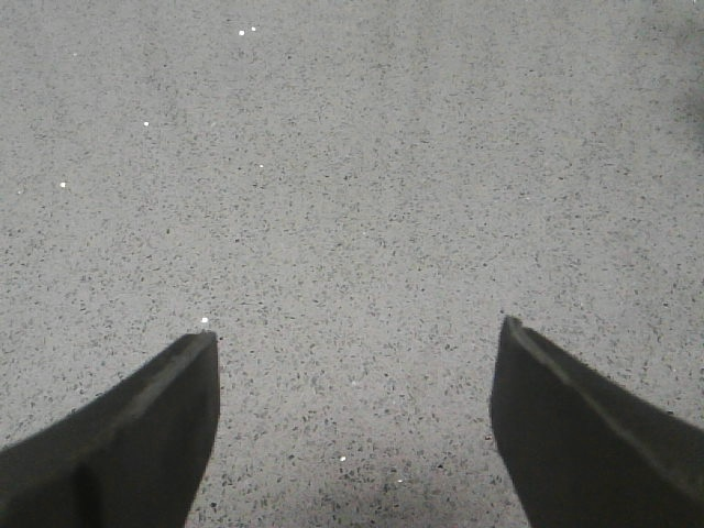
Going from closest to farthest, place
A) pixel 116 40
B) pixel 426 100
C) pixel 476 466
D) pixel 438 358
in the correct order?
pixel 476 466 < pixel 438 358 < pixel 426 100 < pixel 116 40

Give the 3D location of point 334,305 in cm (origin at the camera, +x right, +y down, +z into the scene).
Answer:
(-1.1, 4.0, 32.7)

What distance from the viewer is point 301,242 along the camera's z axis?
355mm

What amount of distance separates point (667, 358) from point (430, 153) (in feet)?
0.65

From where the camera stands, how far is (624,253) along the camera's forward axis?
1.118 ft

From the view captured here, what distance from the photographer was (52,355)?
314 millimetres

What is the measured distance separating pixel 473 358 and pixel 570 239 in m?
0.11

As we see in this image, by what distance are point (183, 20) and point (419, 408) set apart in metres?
0.42

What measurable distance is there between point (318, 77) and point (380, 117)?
0.233ft

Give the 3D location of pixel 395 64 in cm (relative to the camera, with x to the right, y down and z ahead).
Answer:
(3.6, -14.9, 46.0)

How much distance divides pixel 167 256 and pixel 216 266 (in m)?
0.03

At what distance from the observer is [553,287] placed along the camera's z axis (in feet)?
1.08

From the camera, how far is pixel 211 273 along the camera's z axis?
1.126 feet

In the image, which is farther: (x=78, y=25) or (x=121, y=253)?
(x=78, y=25)

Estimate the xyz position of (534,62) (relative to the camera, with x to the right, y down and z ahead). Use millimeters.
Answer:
(152, -149, 455)

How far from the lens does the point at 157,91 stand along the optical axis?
450 mm

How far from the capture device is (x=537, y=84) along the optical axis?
43.8cm

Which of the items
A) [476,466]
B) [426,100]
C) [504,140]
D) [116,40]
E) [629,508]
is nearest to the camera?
[629,508]

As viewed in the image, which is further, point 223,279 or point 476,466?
point 223,279

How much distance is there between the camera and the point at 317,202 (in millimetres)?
374

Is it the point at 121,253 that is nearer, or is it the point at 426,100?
the point at 121,253

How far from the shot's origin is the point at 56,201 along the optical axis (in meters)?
0.38

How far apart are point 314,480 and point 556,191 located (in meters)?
0.24
